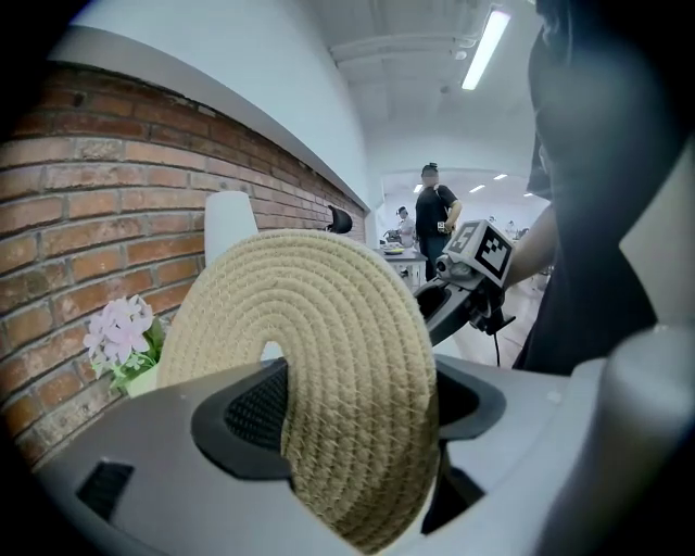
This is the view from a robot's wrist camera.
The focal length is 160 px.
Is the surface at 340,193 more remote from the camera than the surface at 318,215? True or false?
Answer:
true
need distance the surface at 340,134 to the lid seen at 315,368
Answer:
1626 millimeters
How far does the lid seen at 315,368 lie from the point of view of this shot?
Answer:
69 millimeters
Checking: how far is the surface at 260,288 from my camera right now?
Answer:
81 millimeters
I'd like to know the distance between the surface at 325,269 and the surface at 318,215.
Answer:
1103 millimeters
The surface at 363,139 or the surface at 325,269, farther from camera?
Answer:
the surface at 363,139
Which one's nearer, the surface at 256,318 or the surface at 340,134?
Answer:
the surface at 256,318
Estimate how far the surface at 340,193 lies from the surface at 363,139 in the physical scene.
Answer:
1652 millimeters
